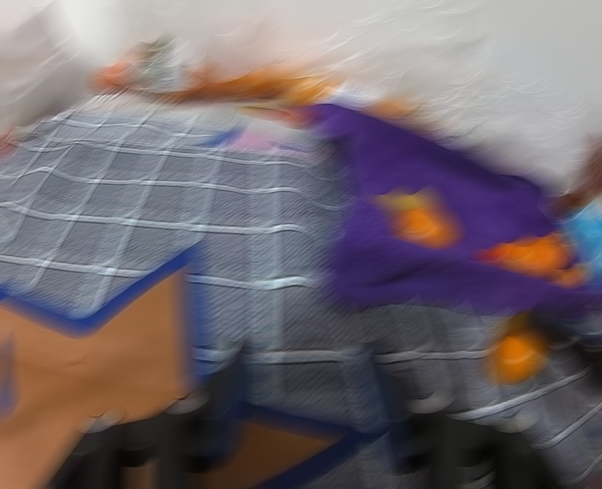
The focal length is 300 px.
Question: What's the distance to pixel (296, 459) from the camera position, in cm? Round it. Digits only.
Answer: 9

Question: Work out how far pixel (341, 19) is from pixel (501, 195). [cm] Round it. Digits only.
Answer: 32

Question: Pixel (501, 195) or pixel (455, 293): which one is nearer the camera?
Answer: pixel (455, 293)

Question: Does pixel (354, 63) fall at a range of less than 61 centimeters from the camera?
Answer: yep

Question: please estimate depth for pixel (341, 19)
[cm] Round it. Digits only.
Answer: 31

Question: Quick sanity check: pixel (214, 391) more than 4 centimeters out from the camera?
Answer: yep

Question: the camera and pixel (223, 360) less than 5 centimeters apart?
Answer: nope

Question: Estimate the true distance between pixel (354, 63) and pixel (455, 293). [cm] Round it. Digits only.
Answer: 31

